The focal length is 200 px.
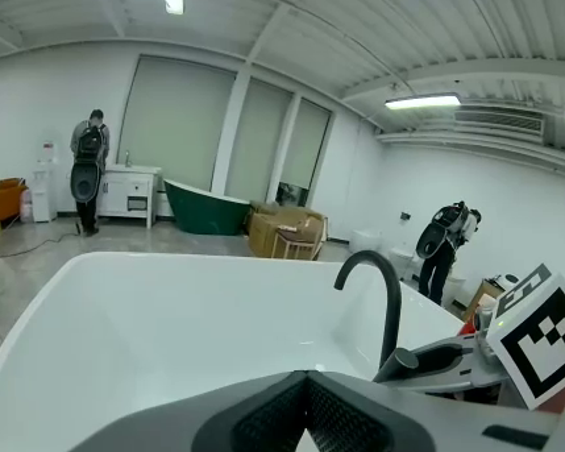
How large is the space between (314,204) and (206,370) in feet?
11.851

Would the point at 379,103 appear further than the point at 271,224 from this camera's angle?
Yes

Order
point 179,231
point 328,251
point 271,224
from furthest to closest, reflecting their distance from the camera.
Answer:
point 328,251 > point 179,231 > point 271,224

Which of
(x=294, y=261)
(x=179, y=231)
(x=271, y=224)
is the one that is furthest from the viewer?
(x=179, y=231)

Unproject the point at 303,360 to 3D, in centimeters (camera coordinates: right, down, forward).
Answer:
(9.7, 67.3, 84.6)

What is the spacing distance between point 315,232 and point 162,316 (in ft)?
5.953

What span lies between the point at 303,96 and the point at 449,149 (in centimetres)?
272.1

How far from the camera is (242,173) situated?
138.07 inches

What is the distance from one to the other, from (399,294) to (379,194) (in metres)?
4.379

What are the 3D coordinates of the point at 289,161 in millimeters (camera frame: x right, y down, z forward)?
(111, -1205, 3734)

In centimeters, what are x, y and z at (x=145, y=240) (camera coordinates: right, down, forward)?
(-163.4, 10.9, 217.4)

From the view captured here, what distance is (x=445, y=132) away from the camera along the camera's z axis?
2598mm

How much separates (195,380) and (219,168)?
3106 millimetres

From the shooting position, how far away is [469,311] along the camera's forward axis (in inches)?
64.16

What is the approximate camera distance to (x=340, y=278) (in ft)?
1.488

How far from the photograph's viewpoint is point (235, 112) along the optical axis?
3108mm

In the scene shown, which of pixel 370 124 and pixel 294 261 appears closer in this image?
pixel 294 261

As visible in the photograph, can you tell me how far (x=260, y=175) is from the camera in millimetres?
3636

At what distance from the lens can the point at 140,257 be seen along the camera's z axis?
25.16 inches

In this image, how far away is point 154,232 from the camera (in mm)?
2500

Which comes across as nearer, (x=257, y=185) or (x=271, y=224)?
(x=271, y=224)

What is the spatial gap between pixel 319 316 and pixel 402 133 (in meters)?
3.850

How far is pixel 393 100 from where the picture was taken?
2.532 meters
